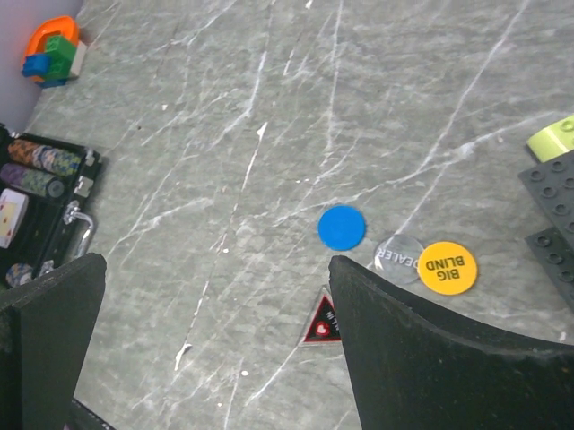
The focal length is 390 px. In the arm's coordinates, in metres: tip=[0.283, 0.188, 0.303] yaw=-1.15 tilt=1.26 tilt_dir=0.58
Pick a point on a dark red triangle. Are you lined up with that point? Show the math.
Dark red triangle: pixel (324, 326)
Spot straight below the gripper: (354, 319)
Offset right in the image: about -0.031 m
Offset up in the image: about -0.007 m
Image right, in the arm's axes = (cos(yaw), sin(yaw)) = (cos(-1.15), sin(-1.15)) = (0.408, -0.913)
Image up, in the arm's axes = (-sin(yaw), cos(yaw)) = (0.913, 0.408)
Move = offset right * image right + offset up * image up = -0.031 * (0.408, -0.913) + (-0.007) * (0.913, 0.408) = (-0.019, 0.025) m
New position = tip + move = (0.283, 0.188) + (-0.019, 0.025) = (0.264, 0.213) m
Length of the move = sqrt((-0.019)^2 + 0.025^2) = 0.031 m
Lined up (within 0.02 m)? 0.031 >= 0.02, so no
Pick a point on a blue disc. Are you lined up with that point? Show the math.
Blue disc: pixel (342, 221)
Spot straight below the gripper: (354, 319)
Offset right in the image: about -0.001 m
Offset up in the image: about 0.102 m
Image right, in the arm's axes = (cos(yaw), sin(yaw)) = (cos(-1.15), sin(-1.15)) = (0.408, -0.913)
Image up, in the arm's axes = (-sin(yaw), cos(yaw)) = (0.913, 0.408)
Move = offset right * image right + offset up * image up = -0.001 * (0.408, -0.913) + 0.102 * (0.913, 0.408) = (0.093, 0.043) m
New position = tip + move = (0.283, 0.188) + (0.093, 0.043) = (0.376, 0.231) m
Length of the move = sqrt(0.093^2 + 0.043^2) = 0.102 m
Lined up (within 0.02 m)? 0.102 >= 0.02, so no
